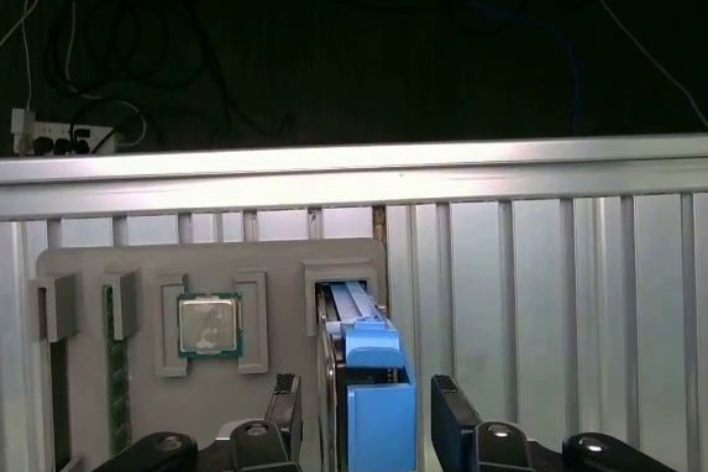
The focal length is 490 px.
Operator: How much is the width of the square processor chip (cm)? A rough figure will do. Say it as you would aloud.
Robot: four centimetres
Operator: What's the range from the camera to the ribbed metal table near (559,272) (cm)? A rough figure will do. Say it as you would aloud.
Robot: thirty-one centimetres
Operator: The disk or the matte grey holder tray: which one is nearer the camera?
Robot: the disk
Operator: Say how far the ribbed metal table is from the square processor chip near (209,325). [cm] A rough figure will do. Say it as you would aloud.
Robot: twenty-two centimetres
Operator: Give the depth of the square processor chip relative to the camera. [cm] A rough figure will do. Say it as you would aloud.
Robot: twenty-eight centimetres
